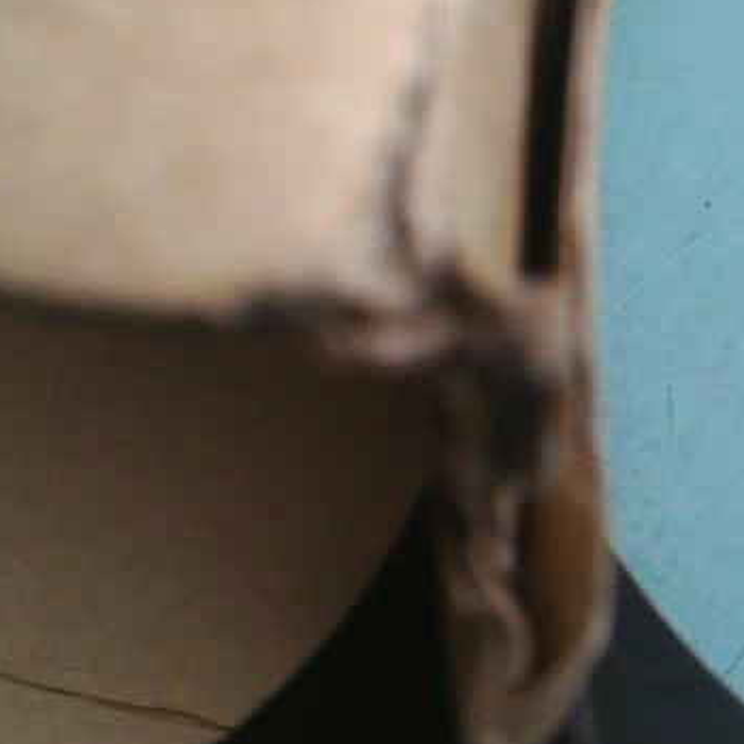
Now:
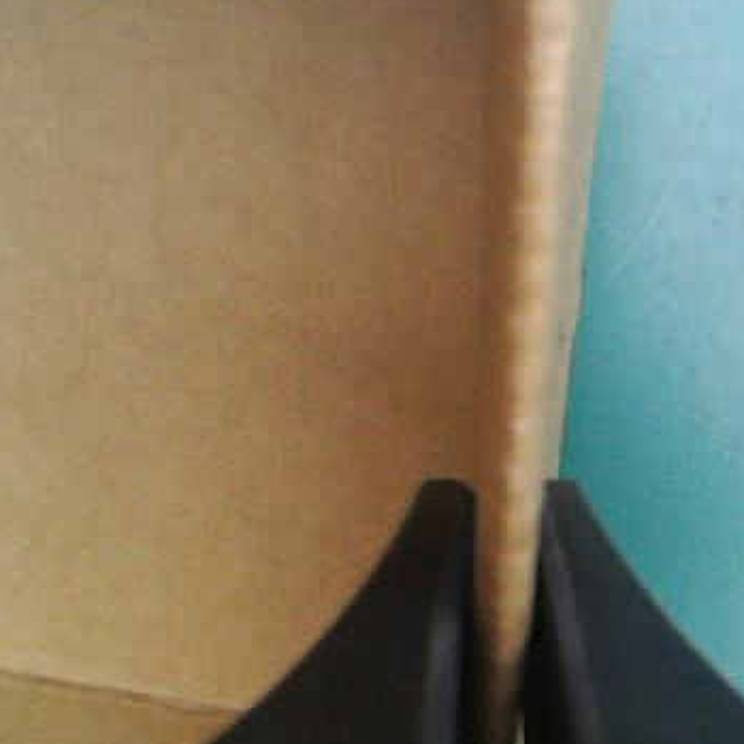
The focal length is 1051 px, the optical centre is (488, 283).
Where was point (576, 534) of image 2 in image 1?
on the gripper
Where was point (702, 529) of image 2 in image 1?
out of view
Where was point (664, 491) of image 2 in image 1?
out of view
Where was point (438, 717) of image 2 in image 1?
on the gripper
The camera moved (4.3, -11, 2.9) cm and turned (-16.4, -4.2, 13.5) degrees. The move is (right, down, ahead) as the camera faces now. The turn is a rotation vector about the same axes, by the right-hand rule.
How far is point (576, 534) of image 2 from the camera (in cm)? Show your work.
In image 1: it moves with the camera, so can't triangulate
Depth by eye ≈ 10.5 cm
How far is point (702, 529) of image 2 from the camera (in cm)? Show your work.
In image 1: out of view, so can't triangulate
Depth by eye ≈ 22.1 cm
